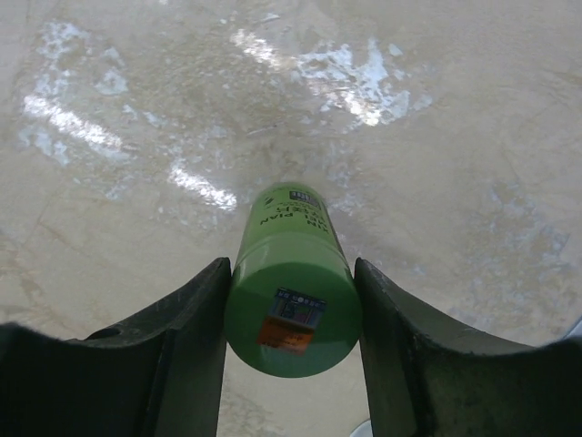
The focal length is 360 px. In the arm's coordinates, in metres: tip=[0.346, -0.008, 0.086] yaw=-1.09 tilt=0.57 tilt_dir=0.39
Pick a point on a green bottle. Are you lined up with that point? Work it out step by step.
Green bottle: pixel (294, 309)
Where the gripper would land: (294, 267)
Offset right in the image: about -0.002 m
Offset up in the image: about -0.001 m
Image right, in the arm's axes = (cos(yaw), sin(yaw)) = (cos(-1.09), sin(-1.09)) = (0.462, -0.887)
Image up, in the arm's axes = (-sin(yaw), cos(yaw)) = (0.887, 0.462)
Move = offset right * image right + offset up * image up = -0.002 * (0.462, -0.887) + (-0.001) * (0.887, 0.462) = (-0.002, 0.001) m
Target = tip + move = (0.346, -0.008) + (-0.002, 0.001) = (0.344, -0.007) m
Length of the move = sqrt((-0.002)^2 + 0.001^2) = 0.002 m
Lined up (within 0.02 m)? 0.002 < 0.02, so yes
